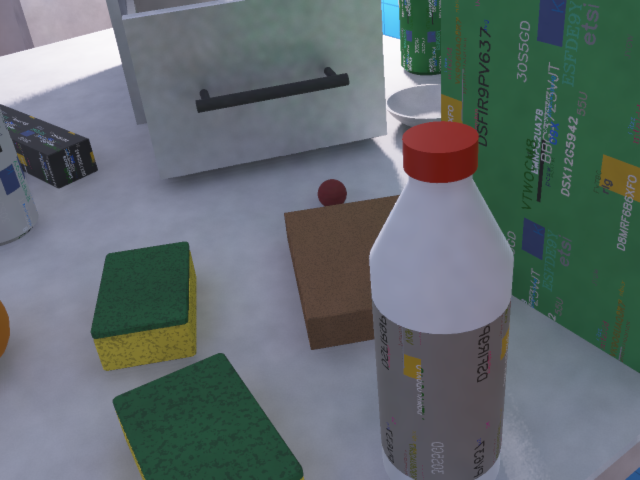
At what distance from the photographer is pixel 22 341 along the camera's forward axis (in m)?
0.498

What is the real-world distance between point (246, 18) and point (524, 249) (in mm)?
316

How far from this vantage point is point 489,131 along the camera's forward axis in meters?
0.447

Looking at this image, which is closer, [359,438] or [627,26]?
[627,26]

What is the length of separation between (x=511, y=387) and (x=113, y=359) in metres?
0.251

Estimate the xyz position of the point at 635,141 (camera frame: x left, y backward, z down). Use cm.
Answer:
(-16.2, -35.9, -5.0)

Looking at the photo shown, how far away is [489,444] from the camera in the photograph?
34.0 cm

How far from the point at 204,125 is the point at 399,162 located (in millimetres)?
188

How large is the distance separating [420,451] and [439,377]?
0.051 metres

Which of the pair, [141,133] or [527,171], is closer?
[527,171]

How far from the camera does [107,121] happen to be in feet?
2.755

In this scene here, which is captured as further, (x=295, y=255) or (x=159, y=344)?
(x=295, y=255)

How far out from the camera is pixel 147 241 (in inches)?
23.51

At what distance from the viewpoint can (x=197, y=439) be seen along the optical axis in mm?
362

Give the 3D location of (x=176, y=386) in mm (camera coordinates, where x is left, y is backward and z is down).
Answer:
(81, -397, 83)

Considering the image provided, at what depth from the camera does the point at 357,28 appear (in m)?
0.638

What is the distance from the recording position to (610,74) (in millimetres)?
357
